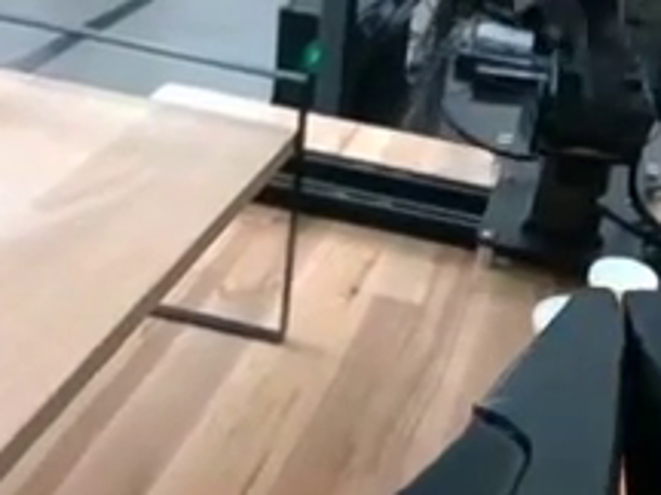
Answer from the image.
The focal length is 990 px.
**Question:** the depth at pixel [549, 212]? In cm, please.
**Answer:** 74.3cm.

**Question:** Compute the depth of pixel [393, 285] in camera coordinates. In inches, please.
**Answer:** 28.7in.

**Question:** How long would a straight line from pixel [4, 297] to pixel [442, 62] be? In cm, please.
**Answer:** 244.3cm.

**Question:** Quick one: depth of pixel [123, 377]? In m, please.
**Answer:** 0.630m.

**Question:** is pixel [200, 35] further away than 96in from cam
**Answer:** Yes.

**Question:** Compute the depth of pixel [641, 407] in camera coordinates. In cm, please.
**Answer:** 8.3cm.

